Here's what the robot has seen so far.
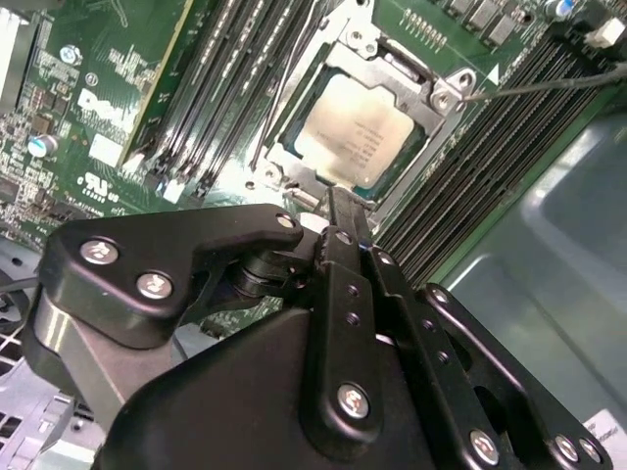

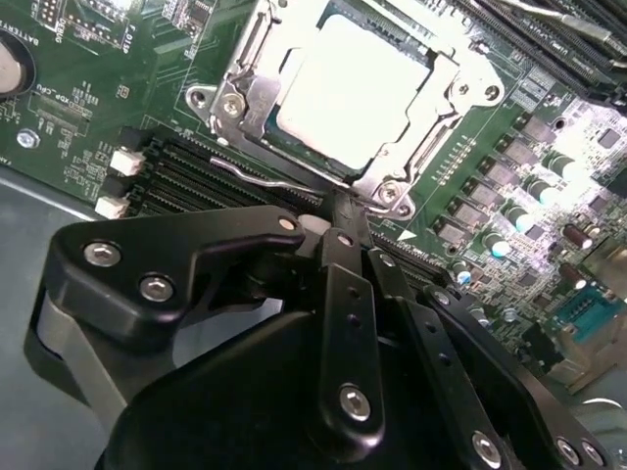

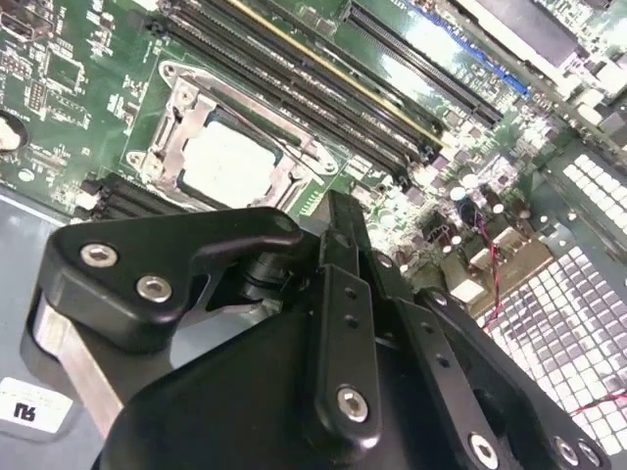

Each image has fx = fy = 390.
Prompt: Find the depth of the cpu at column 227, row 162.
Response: Maybe 209 millimeters.

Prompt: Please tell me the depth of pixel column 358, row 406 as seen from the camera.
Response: Approximately 64 millimeters.

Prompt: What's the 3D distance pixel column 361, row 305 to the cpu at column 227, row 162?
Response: Best guess: 144 millimeters.

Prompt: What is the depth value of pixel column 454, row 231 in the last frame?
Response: 229 millimeters.

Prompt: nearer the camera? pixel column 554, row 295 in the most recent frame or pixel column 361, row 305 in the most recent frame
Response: Pixel column 361, row 305 in the most recent frame, I think.

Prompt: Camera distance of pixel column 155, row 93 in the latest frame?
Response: I'd estimate 197 millimeters.

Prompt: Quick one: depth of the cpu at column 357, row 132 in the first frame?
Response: About 175 millimeters from the camera.

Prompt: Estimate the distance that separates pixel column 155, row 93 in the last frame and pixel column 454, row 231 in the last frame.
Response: My estimate is 182 millimeters.

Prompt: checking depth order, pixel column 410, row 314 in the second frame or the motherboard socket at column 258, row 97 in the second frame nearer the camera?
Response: I'd say pixel column 410, row 314 in the second frame.

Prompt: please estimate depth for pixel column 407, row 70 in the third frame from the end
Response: It's roughly 166 millimeters from the lens.

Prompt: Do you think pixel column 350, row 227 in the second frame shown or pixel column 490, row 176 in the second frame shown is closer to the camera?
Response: Going with pixel column 350, row 227 in the second frame shown.

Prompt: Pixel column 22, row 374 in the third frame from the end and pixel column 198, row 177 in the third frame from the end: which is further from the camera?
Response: The more distant is pixel column 22, row 374 in the third frame from the end.

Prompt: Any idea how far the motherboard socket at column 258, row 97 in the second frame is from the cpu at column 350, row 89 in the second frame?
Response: roughly 33 millimeters

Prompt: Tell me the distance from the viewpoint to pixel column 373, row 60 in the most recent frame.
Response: It's roughly 182 millimeters from the lens.

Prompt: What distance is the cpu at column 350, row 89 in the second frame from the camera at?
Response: Estimated at 137 millimeters.

